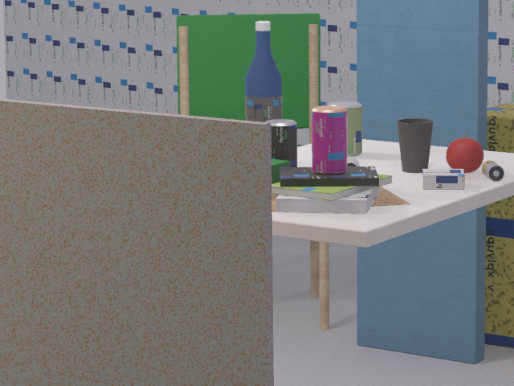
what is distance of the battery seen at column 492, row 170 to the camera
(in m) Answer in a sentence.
Its depth is about 3.74 metres.
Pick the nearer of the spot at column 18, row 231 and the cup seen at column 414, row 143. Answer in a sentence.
The spot at column 18, row 231 is nearer the lens.
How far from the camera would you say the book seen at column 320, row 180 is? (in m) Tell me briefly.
Around 3.49 metres.
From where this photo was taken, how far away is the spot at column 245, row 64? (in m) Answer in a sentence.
It's roughly 5.56 metres from the lens.
